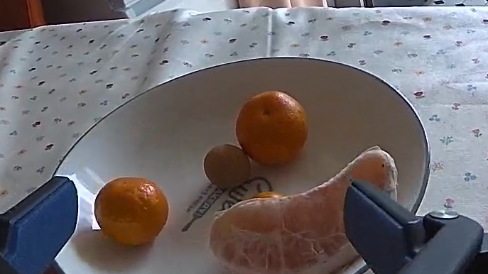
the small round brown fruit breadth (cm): 2.7
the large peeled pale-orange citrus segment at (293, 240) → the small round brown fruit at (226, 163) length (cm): 8.2
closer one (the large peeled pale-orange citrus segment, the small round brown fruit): large peeled pale-orange citrus segment
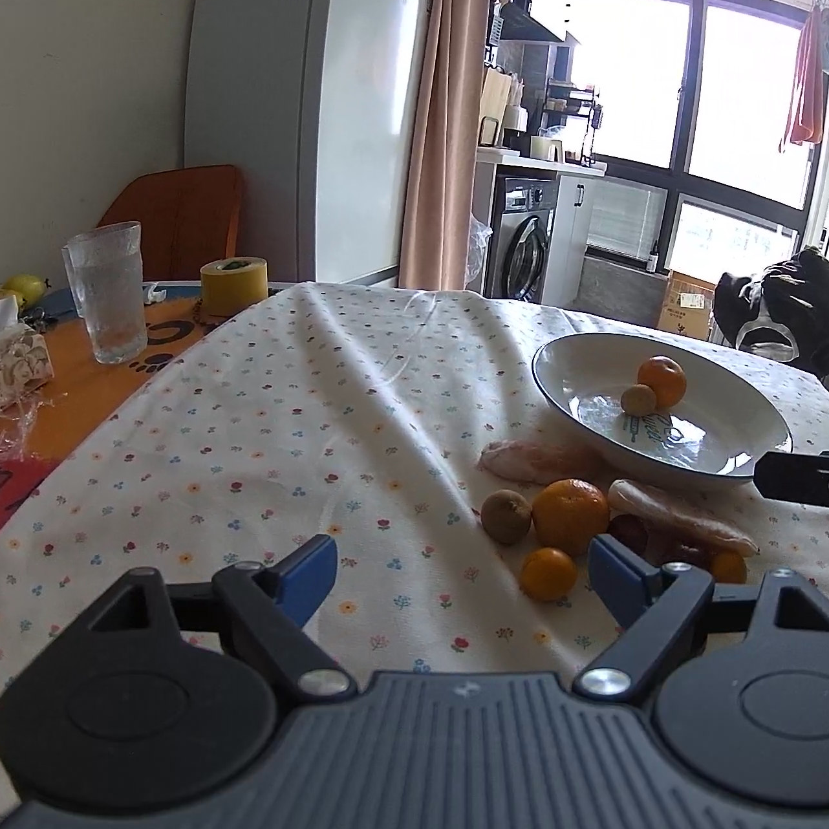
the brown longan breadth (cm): 2.8
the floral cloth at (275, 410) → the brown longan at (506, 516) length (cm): 18.5
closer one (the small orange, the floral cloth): small orange
